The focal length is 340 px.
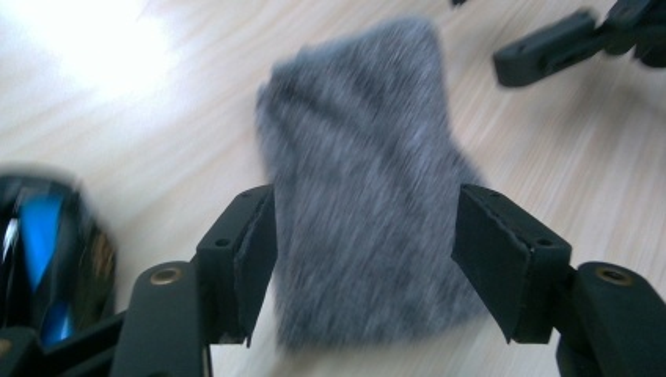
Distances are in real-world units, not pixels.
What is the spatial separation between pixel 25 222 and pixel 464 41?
0.262 m

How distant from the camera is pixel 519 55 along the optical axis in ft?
0.507

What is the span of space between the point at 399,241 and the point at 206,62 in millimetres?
153

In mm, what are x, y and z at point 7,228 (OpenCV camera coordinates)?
(-110, 13, 114)

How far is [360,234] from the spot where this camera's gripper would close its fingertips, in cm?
4.7

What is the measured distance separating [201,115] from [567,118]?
0.729ft

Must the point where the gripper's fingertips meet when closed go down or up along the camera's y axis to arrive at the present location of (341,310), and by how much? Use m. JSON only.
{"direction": "down", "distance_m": 0.043}

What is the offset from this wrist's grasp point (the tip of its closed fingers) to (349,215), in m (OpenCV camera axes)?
(-0.002, 0.005, 0.049)

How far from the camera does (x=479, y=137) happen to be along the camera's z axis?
7.83 inches

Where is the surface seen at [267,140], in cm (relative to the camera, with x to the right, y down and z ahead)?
(-3.5, -2.5, 18.0)

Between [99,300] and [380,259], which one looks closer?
[99,300]

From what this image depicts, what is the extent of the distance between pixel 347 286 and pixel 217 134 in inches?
4.04

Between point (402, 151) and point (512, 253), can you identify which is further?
point (402, 151)

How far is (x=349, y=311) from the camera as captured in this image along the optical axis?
143mm

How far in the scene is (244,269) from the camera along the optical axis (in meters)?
0.072

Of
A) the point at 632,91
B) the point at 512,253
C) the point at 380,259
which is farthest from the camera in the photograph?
the point at 632,91

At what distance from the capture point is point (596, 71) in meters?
0.242

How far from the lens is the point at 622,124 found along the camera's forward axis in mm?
218

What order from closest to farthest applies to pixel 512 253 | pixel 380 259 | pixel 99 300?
pixel 512 253 → pixel 99 300 → pixel 380 259

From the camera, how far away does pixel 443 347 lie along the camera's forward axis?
14.1 centimetres

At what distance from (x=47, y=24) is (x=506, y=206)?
10.49 inches

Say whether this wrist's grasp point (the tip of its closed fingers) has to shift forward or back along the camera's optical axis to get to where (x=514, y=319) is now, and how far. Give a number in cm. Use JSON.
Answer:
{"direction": "back", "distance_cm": 4.1}

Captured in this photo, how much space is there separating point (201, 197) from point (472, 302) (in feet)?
0.429

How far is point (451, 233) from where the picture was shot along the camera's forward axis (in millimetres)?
163

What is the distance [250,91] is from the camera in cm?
19.6

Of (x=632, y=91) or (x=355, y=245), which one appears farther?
(x=632, y=91)

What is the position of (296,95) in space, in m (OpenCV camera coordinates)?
(-0.021, -0.052, 0.190)
